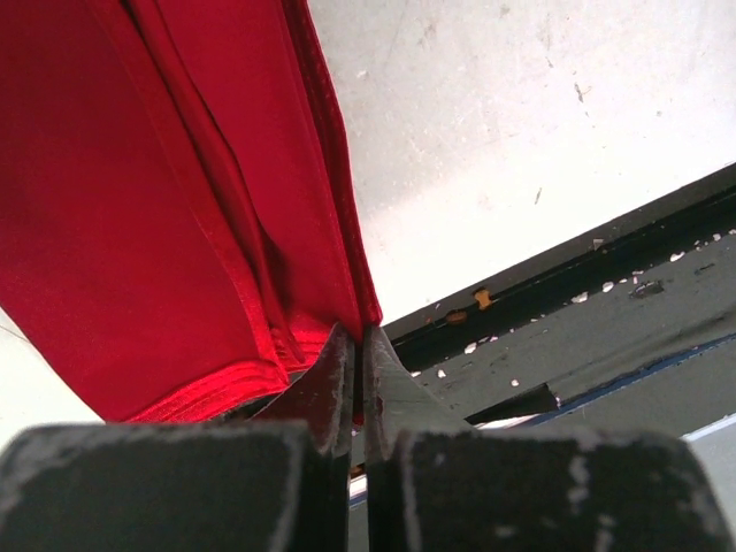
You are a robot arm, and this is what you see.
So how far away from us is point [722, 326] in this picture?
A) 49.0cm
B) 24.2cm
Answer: B
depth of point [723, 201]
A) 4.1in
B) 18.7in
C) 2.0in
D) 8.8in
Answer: D
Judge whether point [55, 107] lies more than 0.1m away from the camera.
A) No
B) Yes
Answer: B
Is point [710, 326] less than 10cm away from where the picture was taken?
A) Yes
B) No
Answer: B
